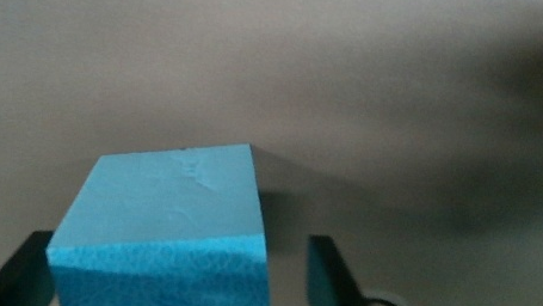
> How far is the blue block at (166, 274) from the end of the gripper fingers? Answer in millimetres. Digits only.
50
